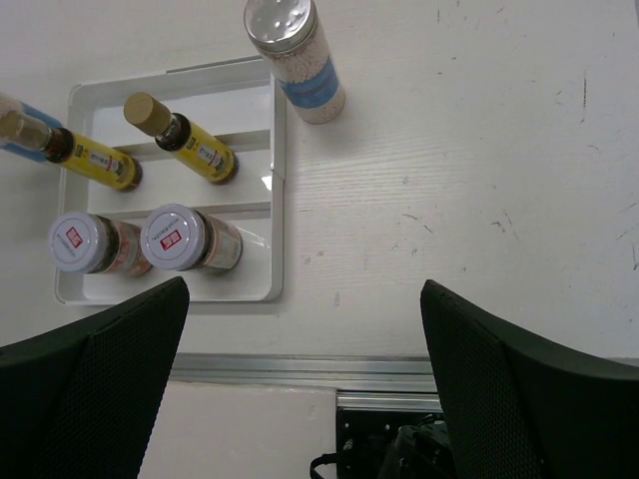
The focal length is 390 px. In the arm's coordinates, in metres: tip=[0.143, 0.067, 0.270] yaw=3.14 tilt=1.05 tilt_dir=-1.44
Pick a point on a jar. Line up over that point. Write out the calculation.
Jar: pixel (285, 30)
Spot straight below the gripper: (374, 299)
Offset right in the image ≈ -0.051 m
Offset up in the image ≈ 0.204 m
Image right, in the arm's axes = (cos(yaw), sin(yaw)) = (cos(3.14), sin(3.14)) = (-1.000, 0.002)
Image up, in the arm's axes = (-sin(yaw), cos(yaw)) = (-0.002, -1.000)
Move = offset right · image right + offset up · image up = -0.051 · (-1.000, 0.002) + 0.204 · (-0.002, -1.000) = (0.051, -0.204) m
New position = tip + move = (0.143, 0.067) + (0.051, -0.204) = (0.194, -0.137) m
Length of the move = √(0.051² + (-0.204)²) = 0.210 m
Already lined up (within 0.02 m)? 0.210 ≥ 0.02, so no
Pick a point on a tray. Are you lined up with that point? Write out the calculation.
Tray: pixel (234, 99)
Spot straight below the gripper: (374, 299)
Offset right in the image ≈ -0.162 m
Offset up in the image ≈ 0.237 m
Image right, in the arm's axes = (cos(yaw), sin(yaw)) = (cos(3.14), sin(3.14)) = (-1.000, 0.002)
Image up, in the arm's axes = (-sin(yaw), cos(yaw)) = (-0.002, -1.000)
Move = offset right · image right + offset up · image up = -0.162 · (-1.000, 0.002) + 0.237 · (-0.002, -1.000) = (0.162, -0.237) m
New position = tip + move = (0.143, 0.067) + (0.162, -0.237) = (0.305, -0.170) m
Length of the move = √(0.162² + (-0.237)²) = 0.287 m
Lined up (within 0.02 m)? 0.287 ≥ 0.02, so no
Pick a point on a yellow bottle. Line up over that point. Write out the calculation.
Yellow bottle: pixel (176, 134)
Spot straight below the gripper: (374, 299)
Offset right in the image ≈ -0.160 m
Offset up in the image ≈ 0.143 m
Image right, in the arm's axes = (cos(yaw), sin(yaw)) = (cos(3.14), sin(3.14)) = (-1.000, 0.002)
Image up, in the arm's axes = (-sin(yaw), cos(yaw)) = (-0.002, -1.000)
Move = offset right · image right + offset up · image up = -0.160 · (-1.000, 0.002) + 0.143 · (-0.002, -1.000) = (0.160, -0.143) m
New position = tip + move = (0.143, 0.067) + (0.160, -0.143) = (0.303, -0.076) m
Length of the move = √(0.160² + (-0.143)²) = 0.215 m
Already lined up (within 0.02 m)? 0.215 ≥ 0.02, so no
